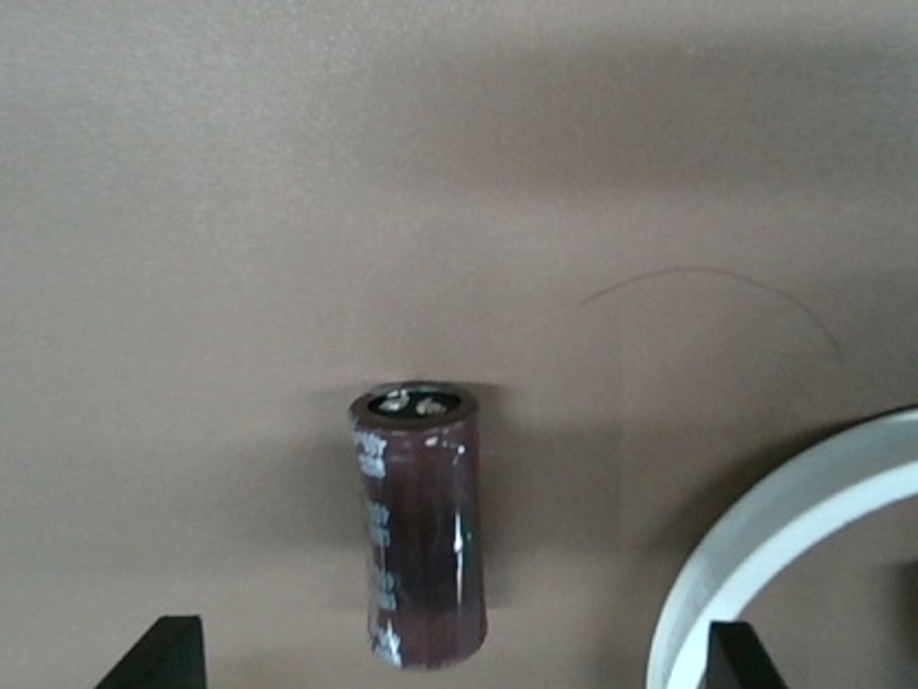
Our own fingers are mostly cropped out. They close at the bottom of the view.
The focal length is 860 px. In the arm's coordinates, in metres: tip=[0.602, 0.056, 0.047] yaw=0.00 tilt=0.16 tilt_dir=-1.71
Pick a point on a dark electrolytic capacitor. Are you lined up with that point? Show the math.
Dark electrolytic capacitor: pixel (419, 522)
Spot straight below the gripper: (466, 581)
Offset right in the image: about -0.009 m
Offset up in the image: about 0.017 m
Image right, in the arm's axes = (cos(yaw), sin(yaw)) = (cos(0.00), sin(0.00)) = (1.000, 0.000)
Image up, in the arm's axes = (-sin(yaw), cos(yaw)) = (0.000, 1.000)
Move = offset right * image right + offset up * image up = -0.009 * (1.000, 0.000) + 0.017 * (0.000, 1.000) = (-0.009, 0.017) m
Goal = tip + move = (0.602, 0.056) + (-0.009, 0.017) = (0.593, 0.073) m
Distance to move = sqrt((-0.009)^2 + 0.017^2) = 0.019 m
Lined up (within 0.02 m)? 0.019 < 0.02, so yes
